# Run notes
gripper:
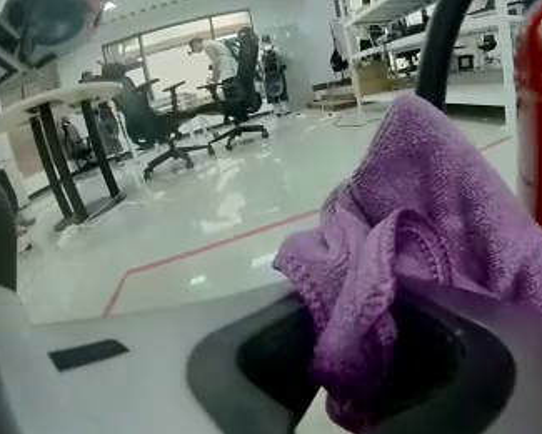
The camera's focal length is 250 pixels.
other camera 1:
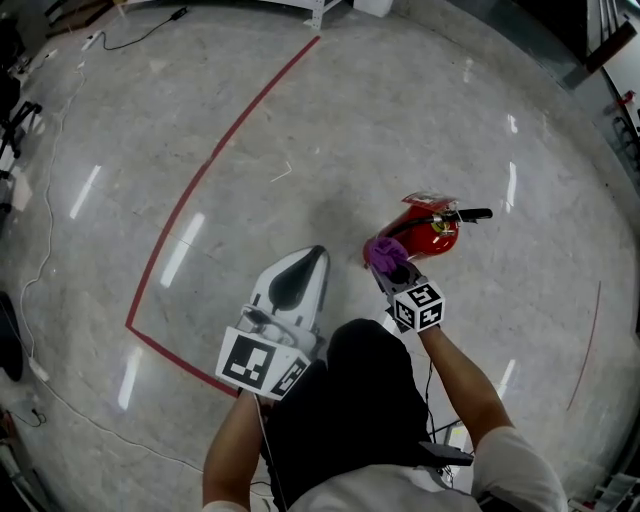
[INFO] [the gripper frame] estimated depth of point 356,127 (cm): 182
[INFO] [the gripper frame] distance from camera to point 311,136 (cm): 198
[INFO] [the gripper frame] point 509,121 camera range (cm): 78
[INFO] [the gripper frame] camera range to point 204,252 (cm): 83
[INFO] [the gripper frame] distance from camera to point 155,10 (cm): 441
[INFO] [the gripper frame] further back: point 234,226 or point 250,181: point 250,181
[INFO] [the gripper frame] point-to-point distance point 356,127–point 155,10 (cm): 551
